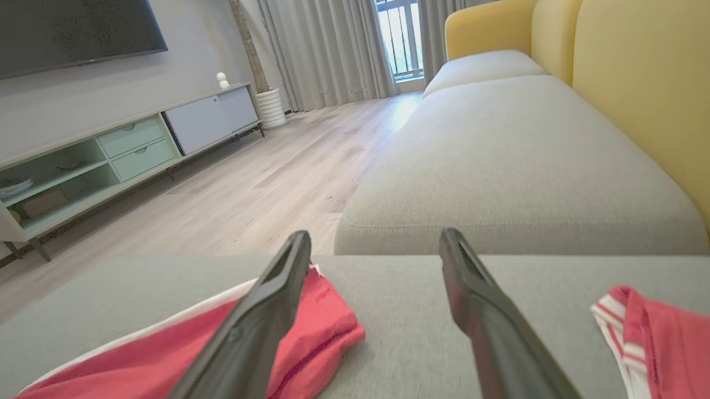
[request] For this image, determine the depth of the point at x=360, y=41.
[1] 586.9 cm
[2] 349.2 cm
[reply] 2
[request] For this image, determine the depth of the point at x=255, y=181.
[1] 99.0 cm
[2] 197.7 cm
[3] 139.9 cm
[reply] 2
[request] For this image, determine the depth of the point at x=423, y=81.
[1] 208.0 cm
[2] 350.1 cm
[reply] 2
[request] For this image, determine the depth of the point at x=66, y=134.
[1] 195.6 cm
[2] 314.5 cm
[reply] 1
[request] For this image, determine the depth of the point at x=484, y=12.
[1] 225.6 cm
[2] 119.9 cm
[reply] 1
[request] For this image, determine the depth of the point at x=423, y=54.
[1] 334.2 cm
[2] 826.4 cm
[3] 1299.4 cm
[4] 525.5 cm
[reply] 1
